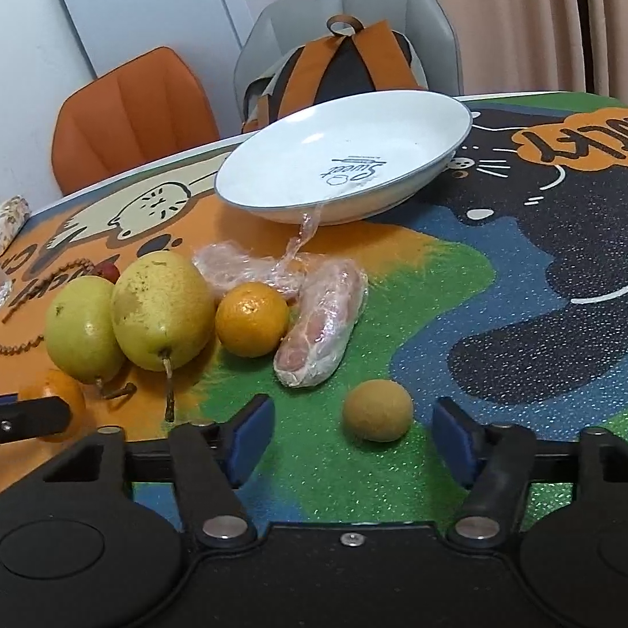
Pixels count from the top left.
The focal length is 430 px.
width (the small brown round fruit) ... 29 mm.
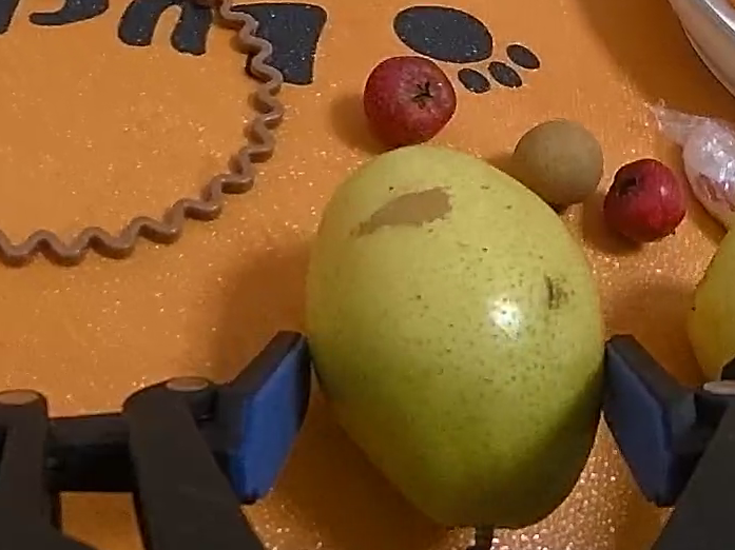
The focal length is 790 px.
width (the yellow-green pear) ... 53 mm.
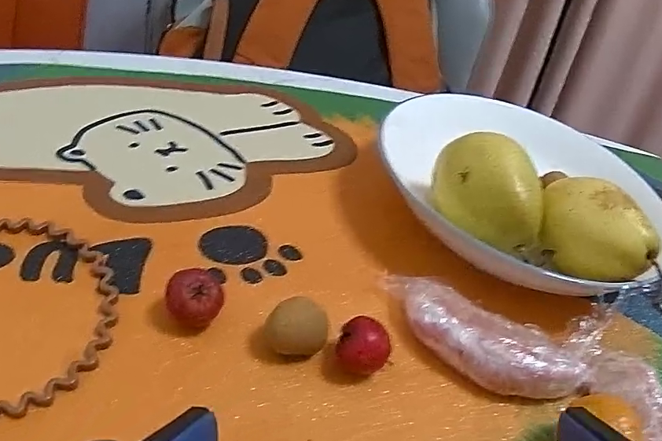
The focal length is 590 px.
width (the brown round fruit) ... 29 mm.
